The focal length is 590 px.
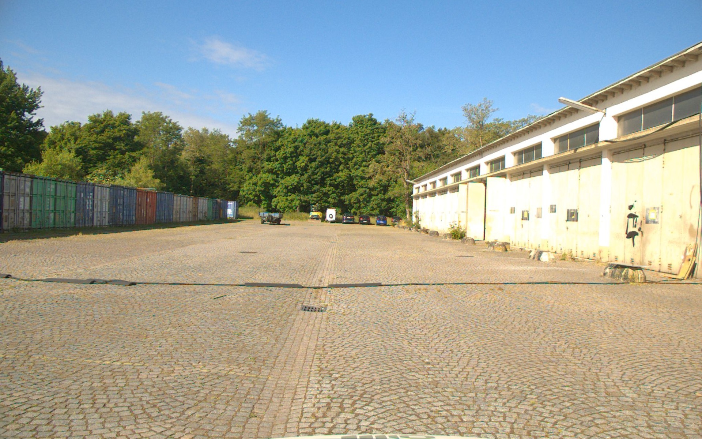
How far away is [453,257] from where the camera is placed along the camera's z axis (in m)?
21.5

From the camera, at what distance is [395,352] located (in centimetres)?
686

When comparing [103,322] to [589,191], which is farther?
[589,191]

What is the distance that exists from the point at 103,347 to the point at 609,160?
1823 cm

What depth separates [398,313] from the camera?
31.3 feet

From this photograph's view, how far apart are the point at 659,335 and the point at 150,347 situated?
6.38 m

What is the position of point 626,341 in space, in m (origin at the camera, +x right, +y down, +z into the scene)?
(3.34, 1.49, 7.32)

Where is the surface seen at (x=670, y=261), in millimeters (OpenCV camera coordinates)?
(8775, 1216, 16489)

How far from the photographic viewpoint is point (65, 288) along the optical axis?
11173 millimetres

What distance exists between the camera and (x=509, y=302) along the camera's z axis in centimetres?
1067

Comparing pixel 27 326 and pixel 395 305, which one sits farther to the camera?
pixel 395 305

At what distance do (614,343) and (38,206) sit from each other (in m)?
28.0

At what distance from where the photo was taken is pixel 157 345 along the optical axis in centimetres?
676

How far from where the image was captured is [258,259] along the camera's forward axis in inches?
759

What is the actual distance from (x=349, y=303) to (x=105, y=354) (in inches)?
206

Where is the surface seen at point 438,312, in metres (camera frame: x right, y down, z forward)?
(1.33, 1.50, 9.67)

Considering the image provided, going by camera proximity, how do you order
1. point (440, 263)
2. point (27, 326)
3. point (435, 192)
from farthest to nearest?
point (435, 192) → point (440, 263) → point (27, 326)

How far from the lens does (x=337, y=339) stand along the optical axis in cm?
757

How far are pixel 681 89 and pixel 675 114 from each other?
2.82ft

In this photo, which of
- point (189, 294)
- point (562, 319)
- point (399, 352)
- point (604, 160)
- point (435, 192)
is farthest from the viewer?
point (435, 192)

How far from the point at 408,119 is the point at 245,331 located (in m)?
70.9

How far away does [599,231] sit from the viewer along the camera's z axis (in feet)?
69.3

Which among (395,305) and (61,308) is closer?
(61,308)
